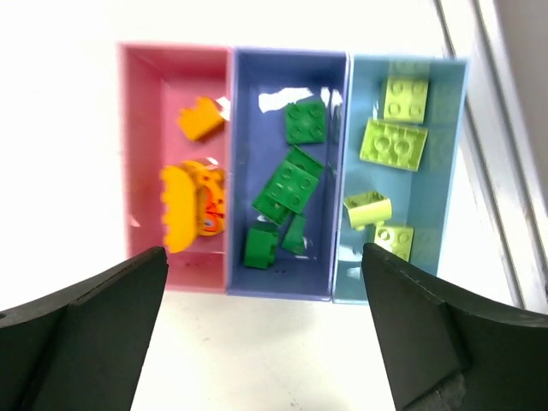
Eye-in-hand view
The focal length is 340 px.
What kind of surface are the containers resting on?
A plain white surface
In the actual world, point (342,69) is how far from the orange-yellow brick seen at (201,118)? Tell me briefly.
The distance from point (342,69) to the orange-yellow brick seen at (201,118) is 0.110m.
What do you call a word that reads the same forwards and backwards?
It is called a palindrome.
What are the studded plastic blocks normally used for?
Building toy structures
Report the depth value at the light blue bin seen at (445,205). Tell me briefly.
The estimated depth of the light blue bin seen at (445,205) from the camera is 0.228m.
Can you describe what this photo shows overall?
Three open bins stand side by side, each holding toy building pieces of a different colour. The pink one has orange pieces, the dark blue one has green pieces, and the light blue one has lime green pieces. Two dark gripper fingers reach in from the bottom of the view.
